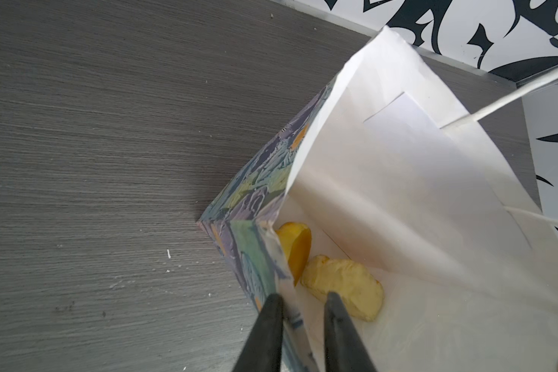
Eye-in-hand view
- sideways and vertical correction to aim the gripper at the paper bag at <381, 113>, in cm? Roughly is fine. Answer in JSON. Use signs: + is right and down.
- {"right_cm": 6, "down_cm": -4}
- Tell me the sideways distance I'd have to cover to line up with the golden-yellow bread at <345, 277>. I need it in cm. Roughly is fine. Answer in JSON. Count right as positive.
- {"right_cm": 5}
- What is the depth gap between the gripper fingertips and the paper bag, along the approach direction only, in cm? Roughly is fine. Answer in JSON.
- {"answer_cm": 10}
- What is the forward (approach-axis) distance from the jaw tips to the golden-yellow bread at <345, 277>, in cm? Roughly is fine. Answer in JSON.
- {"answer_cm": 11}
